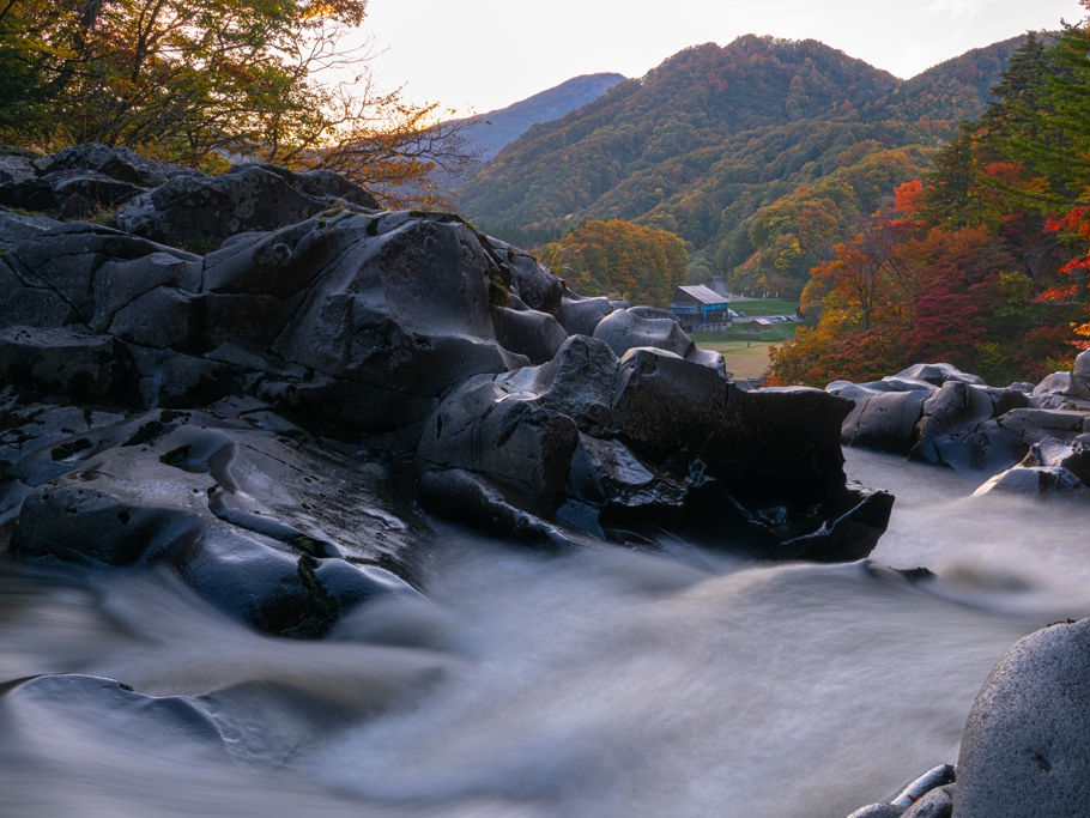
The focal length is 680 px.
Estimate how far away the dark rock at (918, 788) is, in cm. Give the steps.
Endpoints: (890, 803), (954, 767)
True size ≈ 30.5 cm
Apparent size = √((954 - 890)² + (803 - 767)²) = 73 px
Depth = focal length × true size / apparent size = 680 × 30.5 / 73 = 284.1 cm
